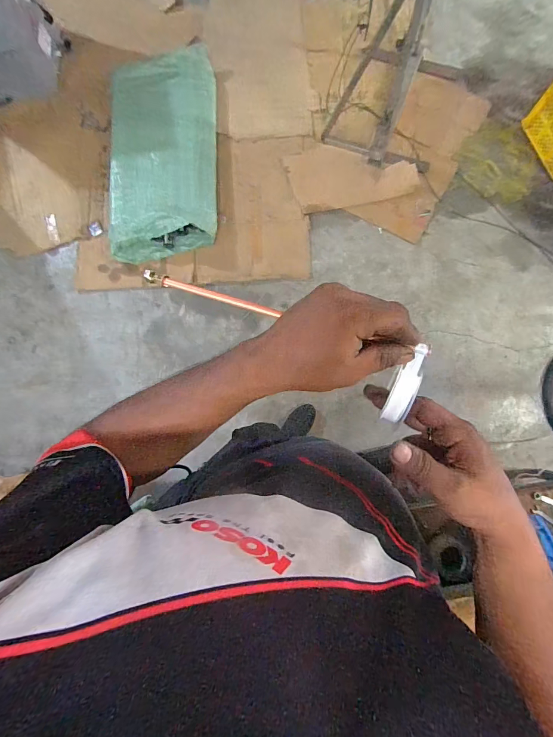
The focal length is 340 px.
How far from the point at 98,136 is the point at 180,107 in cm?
42.1

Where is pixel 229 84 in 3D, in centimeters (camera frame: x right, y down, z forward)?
(-20.5, -126.3, 149.9)

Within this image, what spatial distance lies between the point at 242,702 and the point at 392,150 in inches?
73.23

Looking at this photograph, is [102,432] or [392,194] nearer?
[102,432]

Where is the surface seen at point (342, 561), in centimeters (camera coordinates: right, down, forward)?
(4.4, 12.7, 22.4)

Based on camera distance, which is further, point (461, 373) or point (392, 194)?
point (392, 194)

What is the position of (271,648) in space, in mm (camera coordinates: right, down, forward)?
(-3, 218, 265)

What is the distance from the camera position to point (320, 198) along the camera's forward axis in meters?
1.463

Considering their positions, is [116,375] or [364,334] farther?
[116,375]

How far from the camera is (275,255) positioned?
144.6 cm

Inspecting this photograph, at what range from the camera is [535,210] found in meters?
1.391

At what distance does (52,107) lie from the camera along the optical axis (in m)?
1.541

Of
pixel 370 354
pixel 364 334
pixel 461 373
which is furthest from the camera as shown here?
pixel 461 373

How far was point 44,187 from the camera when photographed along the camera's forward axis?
150.3cm

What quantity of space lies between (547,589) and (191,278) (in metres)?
1.430

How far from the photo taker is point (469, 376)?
1.296 m

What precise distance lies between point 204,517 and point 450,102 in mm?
1899

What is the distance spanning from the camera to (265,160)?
4.871 feet

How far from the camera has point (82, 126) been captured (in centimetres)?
153.2

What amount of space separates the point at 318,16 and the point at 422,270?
1.322m

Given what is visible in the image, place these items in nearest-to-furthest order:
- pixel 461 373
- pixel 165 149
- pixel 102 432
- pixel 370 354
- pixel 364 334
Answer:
pixel 364 334, pixel 370 354, pixel 102 432, pixel 461 373, pixel 165 149

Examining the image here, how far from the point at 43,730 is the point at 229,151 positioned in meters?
1.743

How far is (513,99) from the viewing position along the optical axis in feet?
4.699
